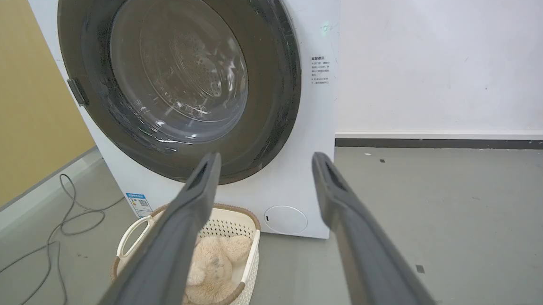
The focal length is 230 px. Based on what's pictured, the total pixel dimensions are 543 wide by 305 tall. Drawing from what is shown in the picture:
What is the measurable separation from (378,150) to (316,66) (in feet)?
2.35

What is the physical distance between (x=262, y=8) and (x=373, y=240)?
345 millimetres

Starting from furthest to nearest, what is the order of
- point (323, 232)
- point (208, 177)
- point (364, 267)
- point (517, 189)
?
1. point (517, 189)
2. point (323, 232)
3. point (208, 177)
4. point (364, 267)

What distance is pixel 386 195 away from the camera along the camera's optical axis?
76.0 cm

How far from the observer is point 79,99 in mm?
456

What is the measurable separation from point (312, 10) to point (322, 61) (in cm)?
7.6

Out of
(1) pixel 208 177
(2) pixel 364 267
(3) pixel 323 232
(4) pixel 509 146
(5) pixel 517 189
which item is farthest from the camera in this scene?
(4) pixel 509 146

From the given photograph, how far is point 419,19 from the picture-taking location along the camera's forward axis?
71.9 centimetres

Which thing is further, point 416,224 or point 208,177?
point 416,224

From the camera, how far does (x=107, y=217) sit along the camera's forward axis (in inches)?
31.13

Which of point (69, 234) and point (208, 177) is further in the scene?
point (69, 234)

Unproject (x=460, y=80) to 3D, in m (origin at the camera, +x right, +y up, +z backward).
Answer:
(0.656, 0.249, -0.797)

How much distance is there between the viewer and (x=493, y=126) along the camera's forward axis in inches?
34.00

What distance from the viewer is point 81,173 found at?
1044 mm

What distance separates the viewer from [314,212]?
1.860ft

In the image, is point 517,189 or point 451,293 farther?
point 517,189

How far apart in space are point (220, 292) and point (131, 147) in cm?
37.8

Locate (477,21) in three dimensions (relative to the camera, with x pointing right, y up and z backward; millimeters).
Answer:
(645, 410, -699)

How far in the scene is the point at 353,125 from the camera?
3.113 feet

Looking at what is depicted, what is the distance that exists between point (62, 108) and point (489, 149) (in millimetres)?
1774

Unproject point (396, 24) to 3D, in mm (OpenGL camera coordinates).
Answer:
(404, 415, -736)

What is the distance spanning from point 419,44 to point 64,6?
3.095 ft

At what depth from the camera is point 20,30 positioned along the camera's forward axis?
755 mm
